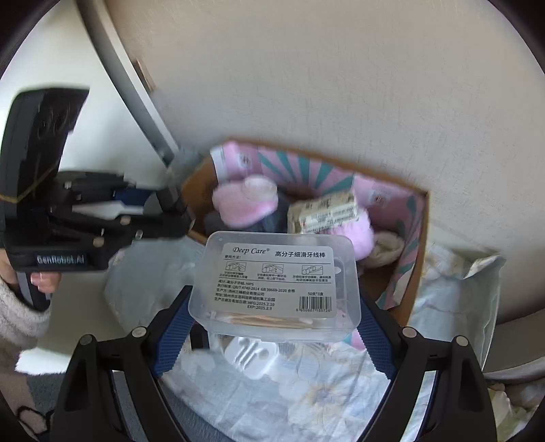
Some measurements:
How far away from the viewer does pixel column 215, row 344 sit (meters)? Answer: 0.250
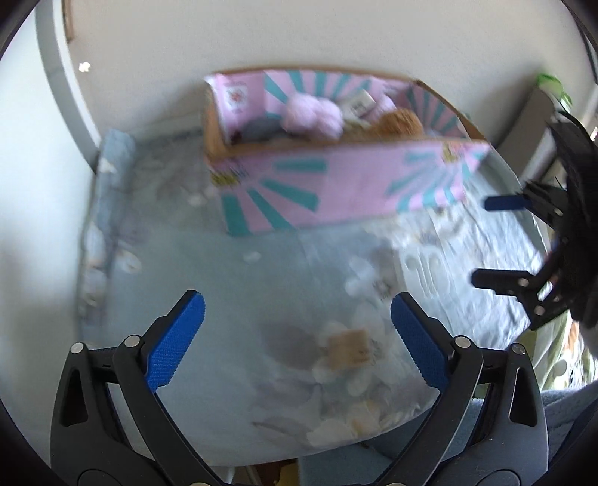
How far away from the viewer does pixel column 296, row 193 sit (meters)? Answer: 0.193
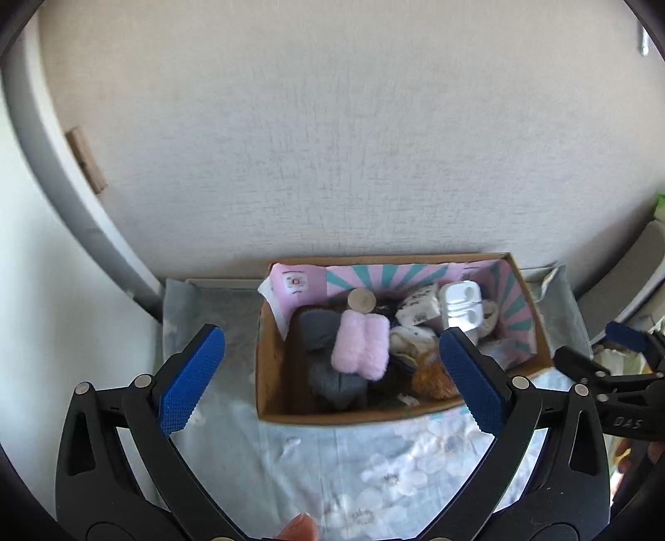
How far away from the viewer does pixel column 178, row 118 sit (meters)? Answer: 0.151
